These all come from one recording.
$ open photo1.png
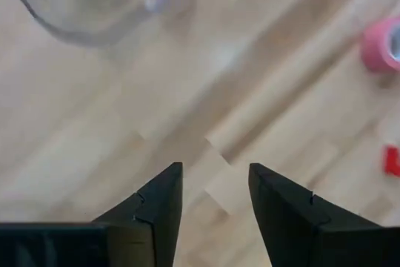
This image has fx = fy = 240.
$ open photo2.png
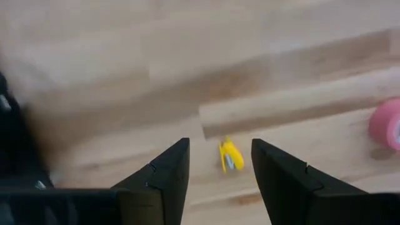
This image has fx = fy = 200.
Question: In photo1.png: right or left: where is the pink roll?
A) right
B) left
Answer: A) right

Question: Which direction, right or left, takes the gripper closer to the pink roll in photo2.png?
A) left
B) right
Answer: B) right

